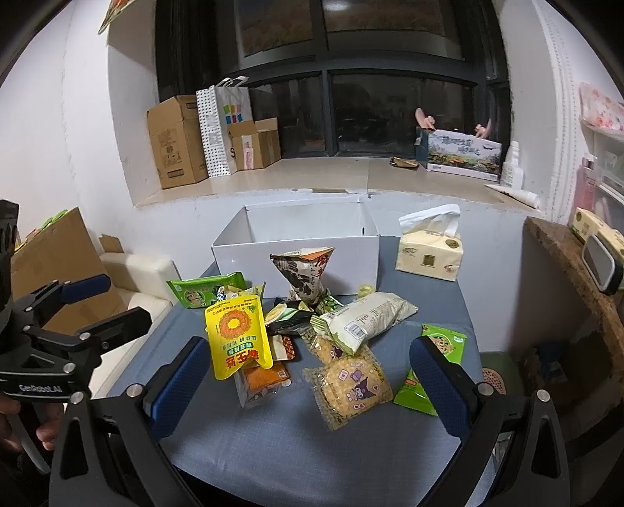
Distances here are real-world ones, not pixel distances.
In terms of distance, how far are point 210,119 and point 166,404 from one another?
1.00 metres

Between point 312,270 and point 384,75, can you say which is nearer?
point 312,270

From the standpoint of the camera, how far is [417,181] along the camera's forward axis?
60.8cm

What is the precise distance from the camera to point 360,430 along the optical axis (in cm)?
23.5

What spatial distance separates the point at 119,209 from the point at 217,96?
654mm

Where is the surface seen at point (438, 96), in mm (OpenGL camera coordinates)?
(572, 757, -731)

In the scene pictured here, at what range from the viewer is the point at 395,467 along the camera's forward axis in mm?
187

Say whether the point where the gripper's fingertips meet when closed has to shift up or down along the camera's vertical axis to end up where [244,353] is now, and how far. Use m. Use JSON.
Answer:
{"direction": "down", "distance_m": 0.069}

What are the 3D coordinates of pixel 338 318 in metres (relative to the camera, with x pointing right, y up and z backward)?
(0.037, -0.059, -0.285)

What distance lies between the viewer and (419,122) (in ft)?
2.51

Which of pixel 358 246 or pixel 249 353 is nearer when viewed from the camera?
pixel 249 353

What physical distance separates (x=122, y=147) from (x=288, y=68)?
0.79 meters

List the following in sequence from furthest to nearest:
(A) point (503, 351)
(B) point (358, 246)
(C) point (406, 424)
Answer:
(A) point (503, 351)
(B) point (358, 246)
(C) point (406, 424)

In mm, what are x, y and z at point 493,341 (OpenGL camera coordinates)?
(732, -284, -707)

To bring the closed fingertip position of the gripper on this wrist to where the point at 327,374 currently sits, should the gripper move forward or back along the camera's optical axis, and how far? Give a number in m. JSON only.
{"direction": "forward", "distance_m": 0.138}

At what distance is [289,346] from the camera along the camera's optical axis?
1.063 ft

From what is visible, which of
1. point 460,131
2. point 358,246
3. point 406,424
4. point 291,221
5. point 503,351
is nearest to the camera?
point 406,424

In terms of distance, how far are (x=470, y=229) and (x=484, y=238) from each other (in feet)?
0.18

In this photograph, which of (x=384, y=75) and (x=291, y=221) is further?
(x=384, y=75)

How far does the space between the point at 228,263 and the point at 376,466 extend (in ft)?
1.27

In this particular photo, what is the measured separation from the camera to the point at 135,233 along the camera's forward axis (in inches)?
34.32

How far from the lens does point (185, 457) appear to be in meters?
0.20

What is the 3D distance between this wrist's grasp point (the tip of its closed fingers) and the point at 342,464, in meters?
0.20

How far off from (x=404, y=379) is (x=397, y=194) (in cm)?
42.6

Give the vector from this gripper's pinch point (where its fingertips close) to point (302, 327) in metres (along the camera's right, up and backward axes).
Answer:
(-0.009, -0.042, -0.189)

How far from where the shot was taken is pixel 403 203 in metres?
0.54

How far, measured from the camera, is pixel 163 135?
29.72 inches
